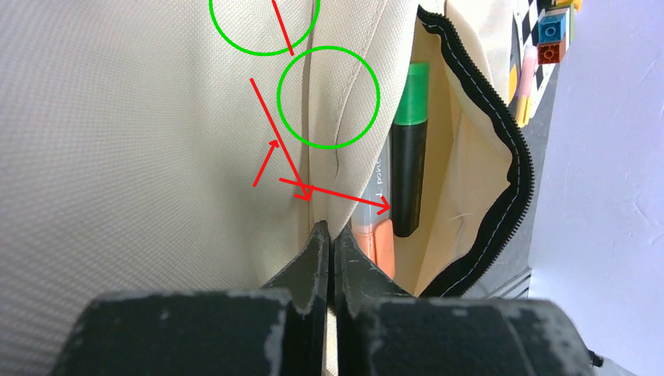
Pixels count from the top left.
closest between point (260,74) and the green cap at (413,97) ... point (260,74)
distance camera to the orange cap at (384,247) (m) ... 0.185
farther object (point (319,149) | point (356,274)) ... point (319,149)
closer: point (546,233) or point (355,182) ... point (355,182)
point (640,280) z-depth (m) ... 0.615
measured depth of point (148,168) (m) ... 0.101
